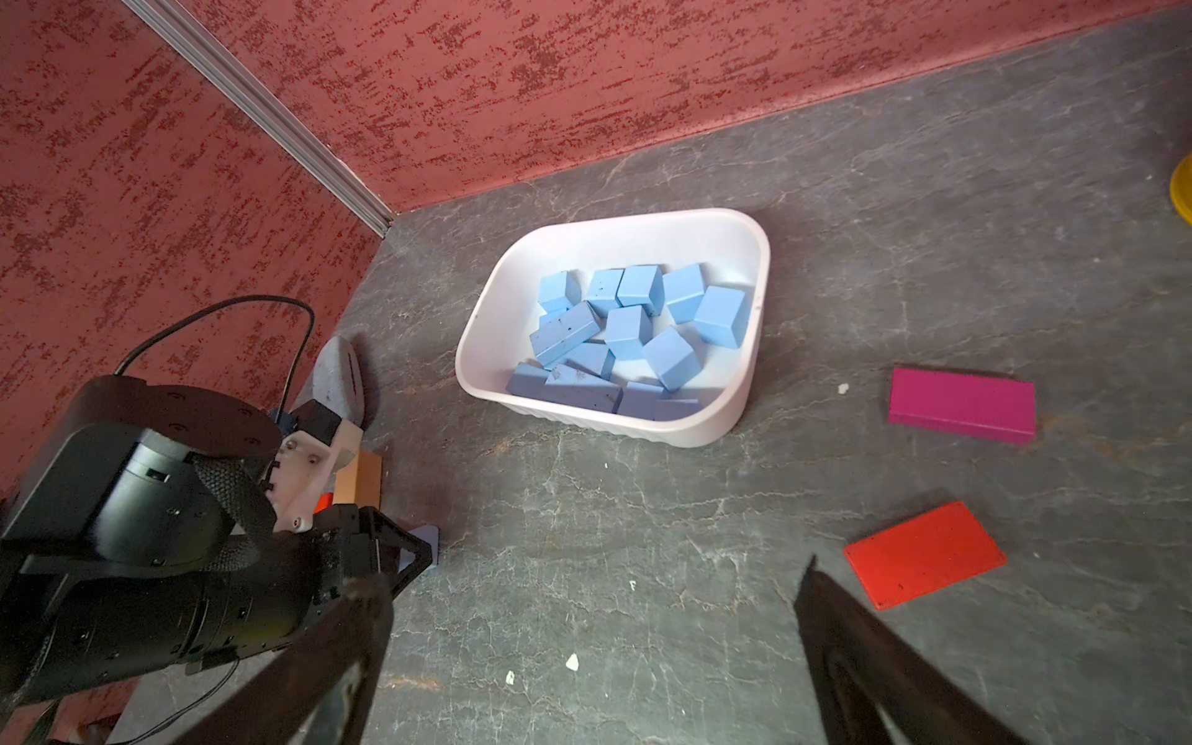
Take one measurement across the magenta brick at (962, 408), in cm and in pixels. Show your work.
Physical span ~ 3.1 cm
Edge pixels: (959, 434), (968, 375)
Apparent span = sqrt((968 - 959)**2 + (434 - 375)**2) = 60 px
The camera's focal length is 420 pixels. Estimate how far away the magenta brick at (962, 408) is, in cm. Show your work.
Distance = focal length * physical span / apparent span = 420 * 3.1 / 60 = 21.7 cm
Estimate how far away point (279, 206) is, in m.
0.639
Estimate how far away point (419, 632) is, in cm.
32.9
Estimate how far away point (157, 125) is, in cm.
52.1
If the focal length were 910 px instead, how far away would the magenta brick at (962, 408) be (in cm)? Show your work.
Distance = focal length * physical span / apparent span = 910 * 3.1 / 60 = 47.0 cm
